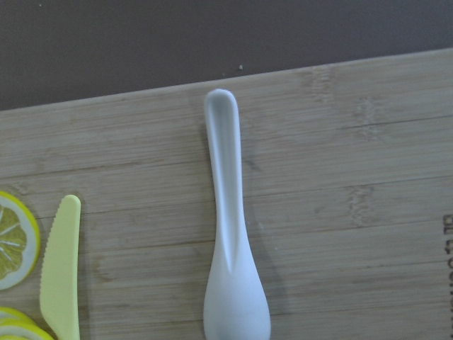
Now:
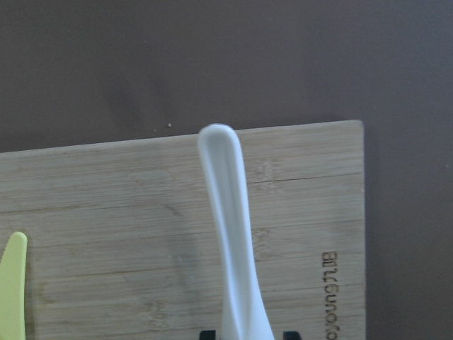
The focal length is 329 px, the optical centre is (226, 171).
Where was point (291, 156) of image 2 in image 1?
[399, 91]
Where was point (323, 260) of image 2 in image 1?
[445, 225]
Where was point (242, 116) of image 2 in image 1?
[330, 51]
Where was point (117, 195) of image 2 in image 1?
[184, 148]
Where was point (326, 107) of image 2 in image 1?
[438, 32]
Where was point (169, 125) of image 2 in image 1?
[240, 67]
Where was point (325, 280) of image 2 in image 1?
[449, 251]
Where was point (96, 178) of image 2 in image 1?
[160, 129]
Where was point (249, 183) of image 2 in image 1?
[346, 127]
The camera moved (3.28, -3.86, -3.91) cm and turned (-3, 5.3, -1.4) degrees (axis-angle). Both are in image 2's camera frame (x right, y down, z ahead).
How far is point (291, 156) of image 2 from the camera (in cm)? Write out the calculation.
In image 1: (399, 91)
Lens distortion: small
With the camera's turn undone = (399, 91) rotated by (3, -5.3, 1.4) degrees = (366, 80)
Disparity in y = 80 − 156 = -76 px
Pixels from centre = 80 − 171 = -91 px
Depth = (focal length × move down − pixels from centre × move ahead) / disparity = (329 × (-3.86) − (-91) × (-3.91)) / (-76) = (-1269.94 − 355.81) / (-76) = -1625.75 / (-76) = 21.4 cm
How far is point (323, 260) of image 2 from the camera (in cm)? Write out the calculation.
In image 1: (445, 225)
Lens distortion: small
With the camera's turn undone = (445, 225) rotated by (3, -5.3, 1.4) degrees = (401, 210)
Disparity in x = 401 − 323 = 78 px
Pixels from centre = 401 − 226 = 175 px
Depth = (focal length × move right − pixels from centre × move ahead) / disparity = (329 × 3.28 − 175 × (-3.91)) / 78 = (1079.12 − (-684.25)) / 78 = 1763.37 / 78 = 22.6 cm
